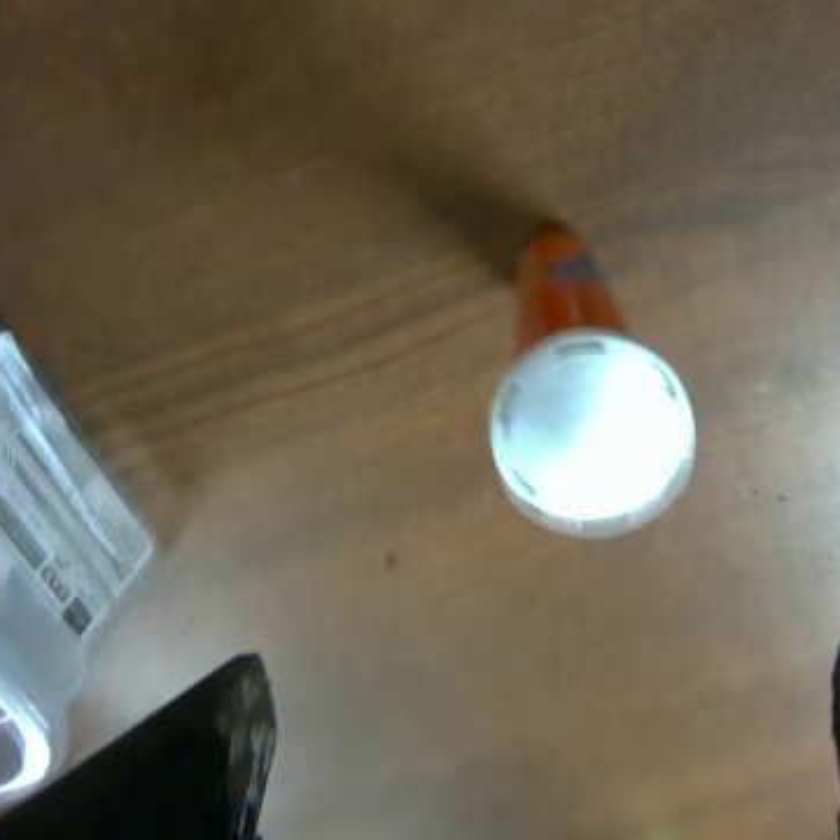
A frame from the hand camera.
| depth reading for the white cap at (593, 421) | 0.13 m |
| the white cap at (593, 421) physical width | 0.03 m |
